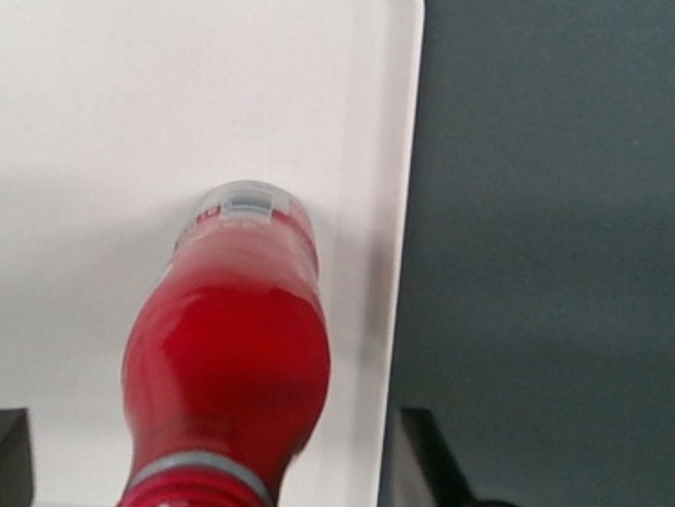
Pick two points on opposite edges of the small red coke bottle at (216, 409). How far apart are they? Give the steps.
Physical size ≈ 4.0 cm
Opposite edges: (125, 397), (317, 424)
Size in the image = √((317 - 125)² + (424 - 397)²) = 194 px
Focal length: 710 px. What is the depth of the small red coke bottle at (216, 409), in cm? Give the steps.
Distance from the camera = focal length × physical size / size in the image = 710 × 4.0 / 194 = 14.6 cm
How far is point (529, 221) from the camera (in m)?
0.28
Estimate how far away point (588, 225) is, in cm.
28.1
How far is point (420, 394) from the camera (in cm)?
29.8
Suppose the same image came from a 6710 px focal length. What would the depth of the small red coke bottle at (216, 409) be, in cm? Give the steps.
Distance from the camera = focal length × physical size / size in the image = 6710 × 4.0 / 194 = 138.4 cm
